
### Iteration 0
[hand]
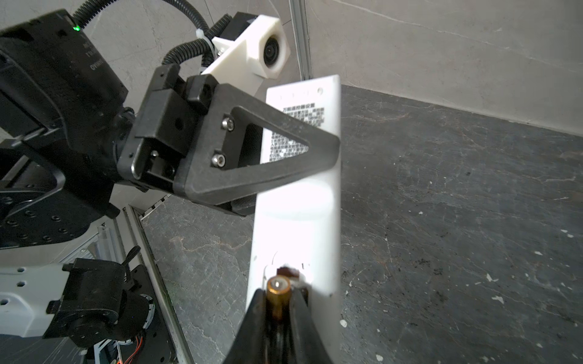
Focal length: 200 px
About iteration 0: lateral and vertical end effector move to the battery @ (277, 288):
0 mm to the right; 16 mm up.

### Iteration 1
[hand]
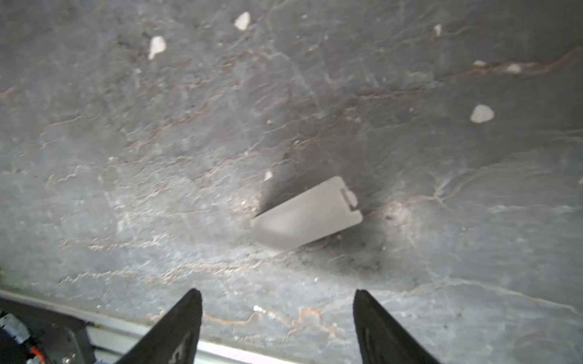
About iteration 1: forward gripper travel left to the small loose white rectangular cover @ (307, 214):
27 mm.
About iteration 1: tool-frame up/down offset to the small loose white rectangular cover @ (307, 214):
25 mm up.
